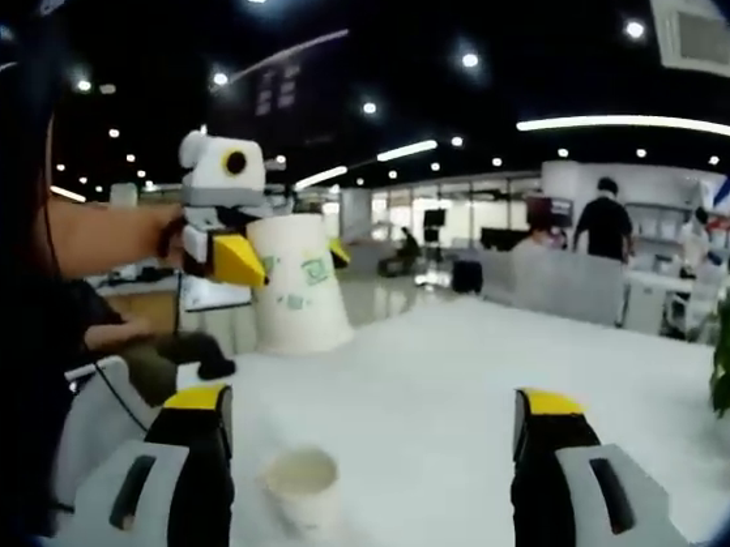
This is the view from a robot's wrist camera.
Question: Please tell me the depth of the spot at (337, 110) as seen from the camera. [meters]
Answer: Looks like 0.58 m.

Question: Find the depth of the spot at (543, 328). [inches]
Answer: Roughly 32 in.

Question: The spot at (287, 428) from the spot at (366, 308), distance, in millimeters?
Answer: Best guess: 3691 mm.

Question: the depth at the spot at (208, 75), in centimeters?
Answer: Roughly 202 cm.

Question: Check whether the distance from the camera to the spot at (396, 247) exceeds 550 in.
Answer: no

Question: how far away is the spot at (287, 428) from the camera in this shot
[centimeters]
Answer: Estimated at 39 cm.

